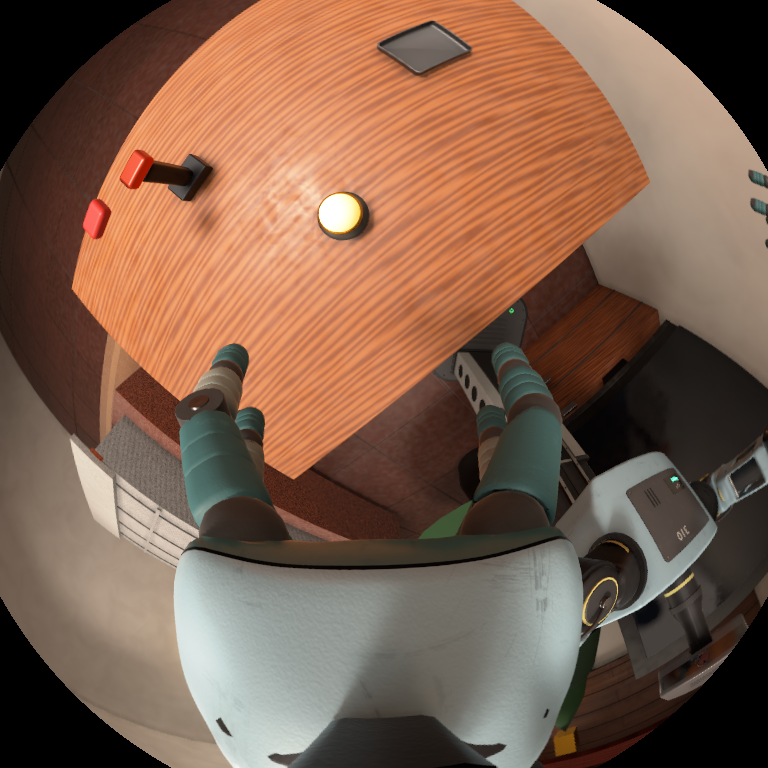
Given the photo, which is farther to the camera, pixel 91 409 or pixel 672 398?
pixel 91 409

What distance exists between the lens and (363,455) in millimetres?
1740

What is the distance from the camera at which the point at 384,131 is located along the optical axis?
301 millimetres

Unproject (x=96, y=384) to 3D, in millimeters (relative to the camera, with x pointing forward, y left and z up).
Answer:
(1306, 2485, -4)

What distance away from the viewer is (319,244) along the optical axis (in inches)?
15.98

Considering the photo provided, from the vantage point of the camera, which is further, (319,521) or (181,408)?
(319,521)

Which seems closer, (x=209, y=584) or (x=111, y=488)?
(x=209, y=584)

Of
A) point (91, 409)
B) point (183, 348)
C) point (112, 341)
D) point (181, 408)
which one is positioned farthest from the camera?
point (91, 409)

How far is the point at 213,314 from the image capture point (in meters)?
0.452

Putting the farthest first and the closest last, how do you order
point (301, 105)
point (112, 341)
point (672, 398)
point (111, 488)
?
point (112, 341) > point (111, 488) > point (672, 398) > point (301, 105)

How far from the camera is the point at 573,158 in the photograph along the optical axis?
299 millimetres

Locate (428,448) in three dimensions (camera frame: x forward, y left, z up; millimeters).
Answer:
(1738, -301, -437)

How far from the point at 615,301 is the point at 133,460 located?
8.738ft

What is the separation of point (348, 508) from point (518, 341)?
154.0 centimetres

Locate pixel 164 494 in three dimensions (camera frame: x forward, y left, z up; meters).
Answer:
(0.919, 1.099, -0.553)

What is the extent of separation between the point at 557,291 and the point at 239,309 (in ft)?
4.931

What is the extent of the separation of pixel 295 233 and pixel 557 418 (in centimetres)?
47.0

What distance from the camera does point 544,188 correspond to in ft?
1.139

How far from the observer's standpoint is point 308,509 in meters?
1.479

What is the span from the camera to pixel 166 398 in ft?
3.711

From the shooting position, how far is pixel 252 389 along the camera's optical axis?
55.0 centimetres

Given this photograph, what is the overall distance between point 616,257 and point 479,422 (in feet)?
4.792

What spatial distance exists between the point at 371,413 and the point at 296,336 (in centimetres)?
24.0
